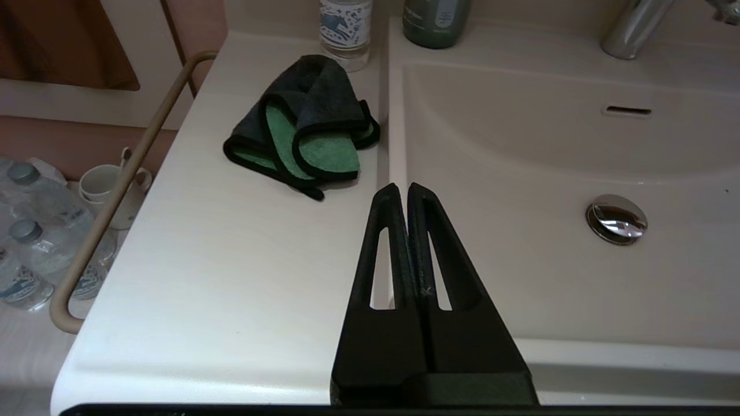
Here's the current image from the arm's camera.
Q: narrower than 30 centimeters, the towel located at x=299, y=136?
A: yes
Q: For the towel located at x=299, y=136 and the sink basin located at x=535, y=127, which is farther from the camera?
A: the sink basin
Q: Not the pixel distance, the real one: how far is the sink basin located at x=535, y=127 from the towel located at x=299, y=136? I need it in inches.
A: 12.3 inches
